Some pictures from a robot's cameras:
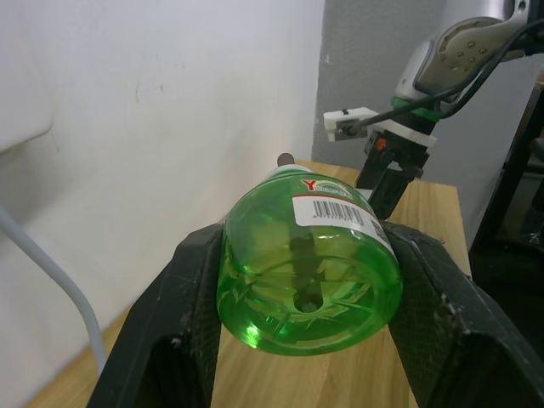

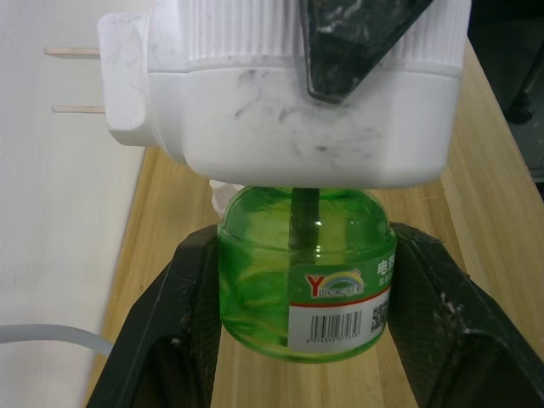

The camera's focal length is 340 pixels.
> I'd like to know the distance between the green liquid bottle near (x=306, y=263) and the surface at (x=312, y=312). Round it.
1 cm
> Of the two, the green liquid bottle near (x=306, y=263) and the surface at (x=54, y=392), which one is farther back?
the surface at (x=54, y=392)
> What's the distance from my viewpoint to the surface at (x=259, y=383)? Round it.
19 cm
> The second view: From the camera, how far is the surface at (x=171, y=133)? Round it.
6 cm
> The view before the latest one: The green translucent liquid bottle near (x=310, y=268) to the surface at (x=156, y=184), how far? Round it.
24 cm
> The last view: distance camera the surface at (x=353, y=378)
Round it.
18 cm
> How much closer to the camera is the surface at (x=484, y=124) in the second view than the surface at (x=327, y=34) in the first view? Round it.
35 cm
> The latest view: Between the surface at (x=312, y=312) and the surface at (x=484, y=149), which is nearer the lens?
the surface at (x=312, y=312)
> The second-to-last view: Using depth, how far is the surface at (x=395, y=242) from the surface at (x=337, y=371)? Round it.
19 cm
